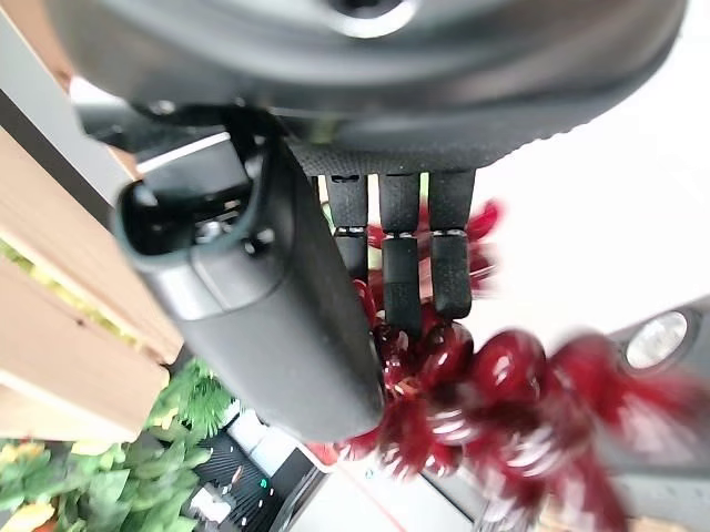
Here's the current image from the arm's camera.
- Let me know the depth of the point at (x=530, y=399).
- 120mm or so.
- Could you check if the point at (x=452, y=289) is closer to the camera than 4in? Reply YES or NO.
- NO
